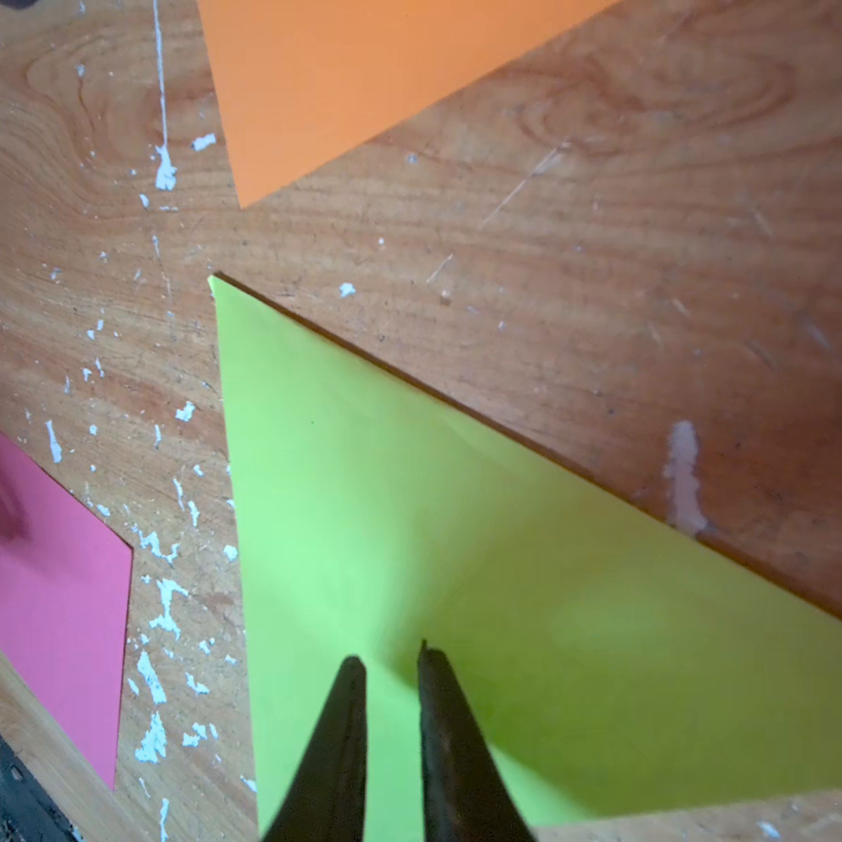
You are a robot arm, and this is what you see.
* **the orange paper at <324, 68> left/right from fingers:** Left by 1.9 cm.
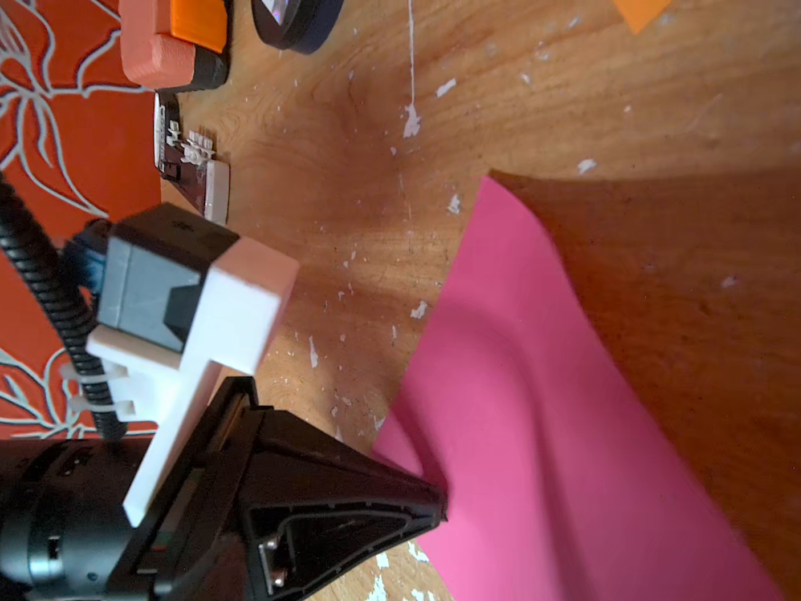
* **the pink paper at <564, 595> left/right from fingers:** Right by 3.7 cm.
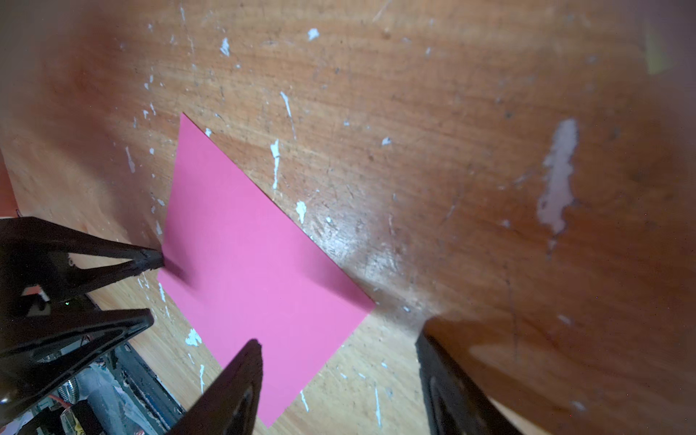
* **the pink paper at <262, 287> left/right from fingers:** Left by 4.6 cm.
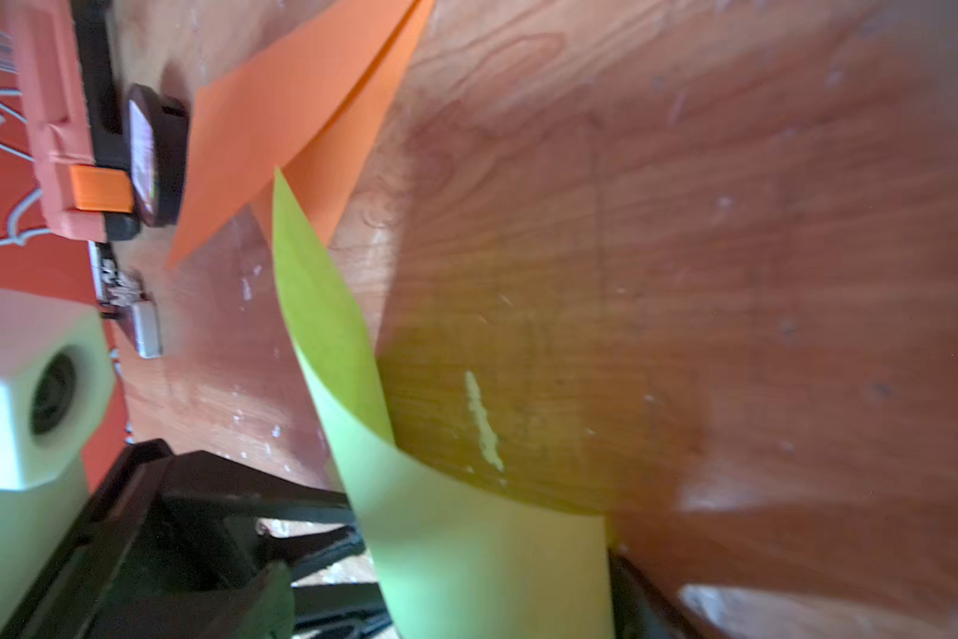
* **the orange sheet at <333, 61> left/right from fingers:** Left by 4.3 cm.
